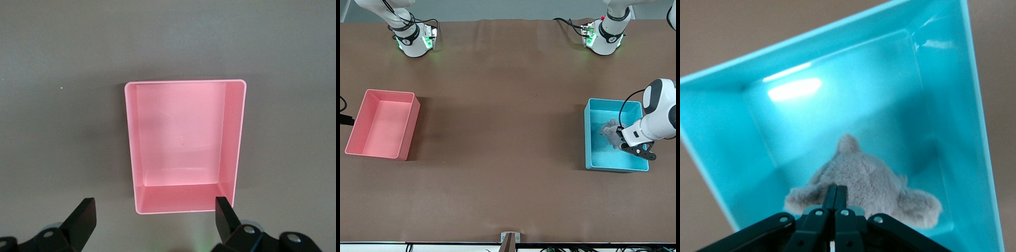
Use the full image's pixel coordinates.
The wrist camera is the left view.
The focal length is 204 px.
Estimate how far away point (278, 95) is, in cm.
50.7
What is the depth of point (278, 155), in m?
0.565
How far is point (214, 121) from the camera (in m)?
0.526
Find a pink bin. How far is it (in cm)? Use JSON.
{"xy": [183, 141], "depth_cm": 54.4}
